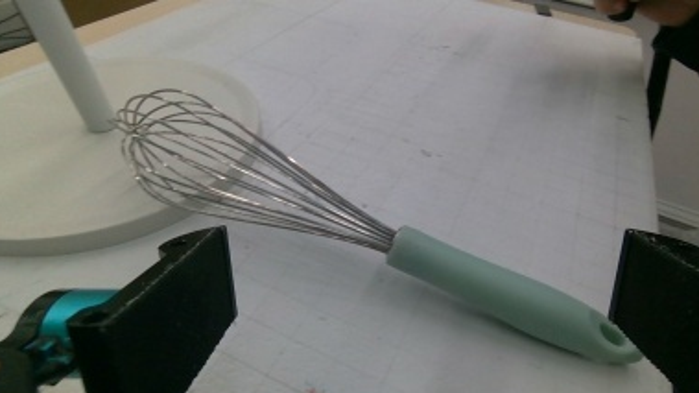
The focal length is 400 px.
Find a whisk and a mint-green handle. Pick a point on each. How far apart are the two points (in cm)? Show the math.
Whisk: at (209, 168), depth ≈ 24.9 cm
Mint-green handle: at (535, 309), depth ≈ 18.8 cm
Difference across the image ≈ 19.5 cm
Depth difference = 24.9 - 18.8 = 6.1 cm
Straight-line distance = √(difference across the image² + depth difference²) = √(19.5² + 6.1²) = 20.4 cm
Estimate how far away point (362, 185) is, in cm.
26.8
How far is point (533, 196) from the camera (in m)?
0.277
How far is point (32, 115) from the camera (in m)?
0.269
